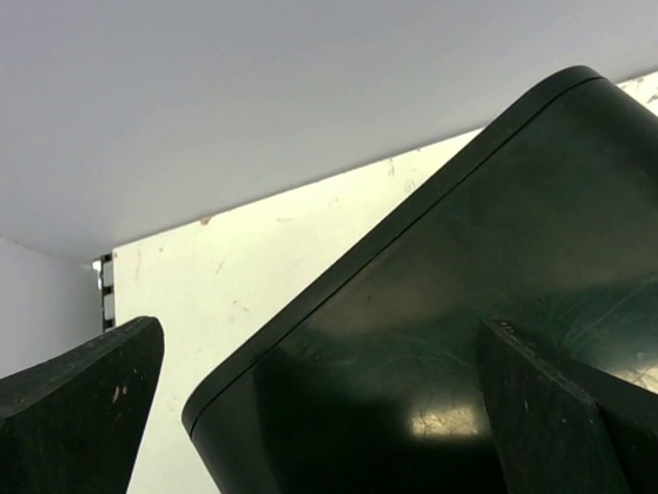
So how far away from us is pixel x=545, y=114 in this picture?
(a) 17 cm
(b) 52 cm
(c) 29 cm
a
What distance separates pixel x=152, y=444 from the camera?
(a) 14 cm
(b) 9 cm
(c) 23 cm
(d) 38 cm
d
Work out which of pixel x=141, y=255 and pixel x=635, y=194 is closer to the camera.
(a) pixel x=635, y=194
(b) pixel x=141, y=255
a
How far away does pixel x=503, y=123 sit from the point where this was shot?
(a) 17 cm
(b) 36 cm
a
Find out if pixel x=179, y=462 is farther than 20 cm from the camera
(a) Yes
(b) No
a
